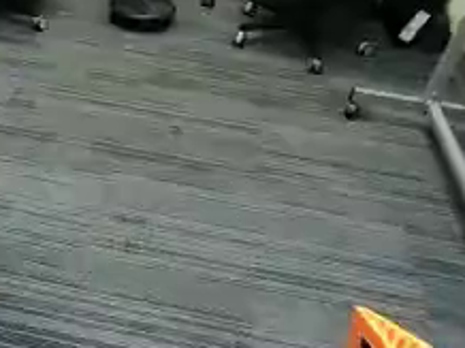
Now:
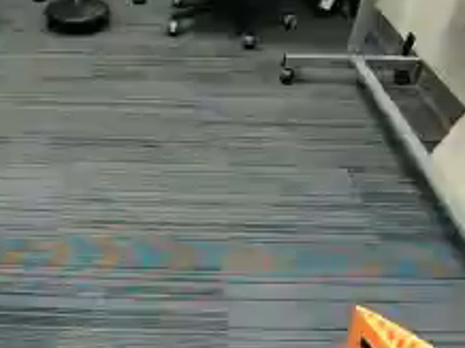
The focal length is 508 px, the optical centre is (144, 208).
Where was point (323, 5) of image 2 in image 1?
[403, 36]
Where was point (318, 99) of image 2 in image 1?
[383, 142]
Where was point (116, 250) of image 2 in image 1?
[142, 280]
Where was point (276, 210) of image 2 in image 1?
[319, 262]
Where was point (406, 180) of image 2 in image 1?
out of view
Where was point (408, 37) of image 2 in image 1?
out of view
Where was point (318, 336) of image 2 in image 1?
out of view
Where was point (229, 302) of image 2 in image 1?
out of view
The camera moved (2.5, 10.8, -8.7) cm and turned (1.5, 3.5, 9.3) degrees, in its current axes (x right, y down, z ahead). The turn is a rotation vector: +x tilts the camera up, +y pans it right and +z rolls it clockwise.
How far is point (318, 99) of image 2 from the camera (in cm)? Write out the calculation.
In image 1: (383, 142)
Lens distortion: small
With the camera's turn undone = (383, 142) rotated by (-1.5, -3.5, -9.3) degrees = (333, 123)
Shift in y = 123 - 99 = 24 px
Pixels from centre = 123 - 208 = -85 px
Depth = (focal length * move down - pixels from centre * move ahead) / shift = (508 * 10.8 - (-85) * (-8.7)) / 24 = (5486.4 - 739.5) / 24 = 4746.9 / 24 = 197.8 cm
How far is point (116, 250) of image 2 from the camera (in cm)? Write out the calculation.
In image 1: (142, 280)
Lens distortion: small
With the camera's turn undone = (142, 280) rotated by (-1.5, -3.5, -9.3) degrees = (124, 296)
Shift in y = 296 - 250 = 46 px
Pixels from centre = 296 - 208 = 88 px
Depth = (focal length * move down - pixels from centre * move ahead) / shift = (508 * 10.8 - 88 * (-8.7)) / 46 = (5486.4 - (-765.6)) / 46 = 6252 / 46 = 135.9 cm
